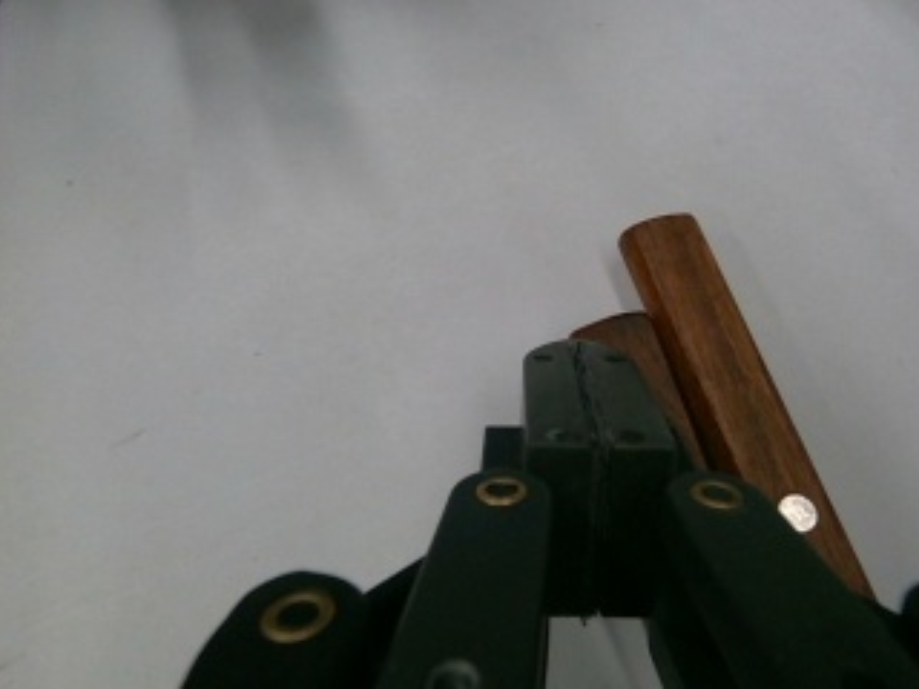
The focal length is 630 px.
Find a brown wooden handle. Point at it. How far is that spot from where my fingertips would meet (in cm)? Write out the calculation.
Where the fingertips would meet: at (560, 381), depth ≈ 11.2 cm
Brown wooden handle: at (750, 440), depth ≈ 9.0 cm
Ahead = object depth - fingertip depth = 9.0 - 11.2 = -2.2 cm
Right of the fingertips ≈ 2.6 cm
Down from the fingertips ≈ 0.7 cm
Total distance = sqrt(ahead^2 + right^2 + down^2) = sqrt((-2.2)^2 + 2.6^2 + 0.7^2) = 3.5 cm
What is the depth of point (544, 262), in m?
0.134
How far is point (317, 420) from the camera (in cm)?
12.2
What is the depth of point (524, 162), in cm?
14.7
